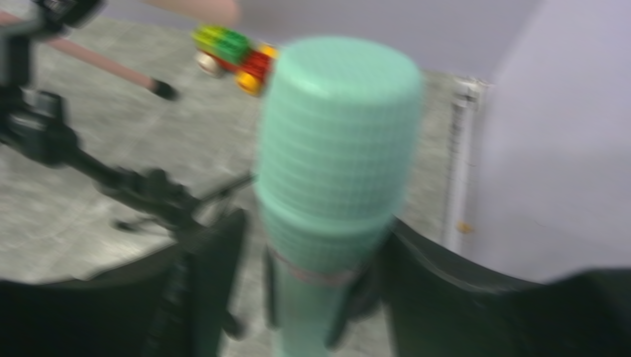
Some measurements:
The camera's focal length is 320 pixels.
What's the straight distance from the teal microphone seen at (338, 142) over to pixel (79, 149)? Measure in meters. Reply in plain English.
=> The vector from the teal microphone seen at (338, 142) to pixel (79, 149) has a length of 0.153 m.
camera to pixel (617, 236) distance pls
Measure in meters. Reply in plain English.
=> From the viewpoint of this photo, pixel (617, 236) is 0.162 m away.
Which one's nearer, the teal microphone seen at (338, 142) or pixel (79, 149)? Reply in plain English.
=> In the depth comparison of the teal microphone seen at (338, 142) and pixel (79, 149), the closer one is the teal microphone seen at (338, 142).
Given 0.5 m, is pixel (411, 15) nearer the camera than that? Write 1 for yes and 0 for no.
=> 1
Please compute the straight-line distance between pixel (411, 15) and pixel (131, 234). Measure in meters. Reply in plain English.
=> Pixel (411, 15) and pixel (131, 234) sit about 0.392 m from each other.
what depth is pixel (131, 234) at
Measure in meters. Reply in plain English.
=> Looking through the camera, pixel (131, 234) is about 0.348 m away.
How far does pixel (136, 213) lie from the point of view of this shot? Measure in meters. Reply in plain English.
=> Seen from the camera, pixel (136, 213) lies at a depth of 0.359 m.
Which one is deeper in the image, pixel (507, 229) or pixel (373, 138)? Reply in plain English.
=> In this photo, of pixel (373, 138) and pixel (507, 229), the more distant one is pixel (507, 229).
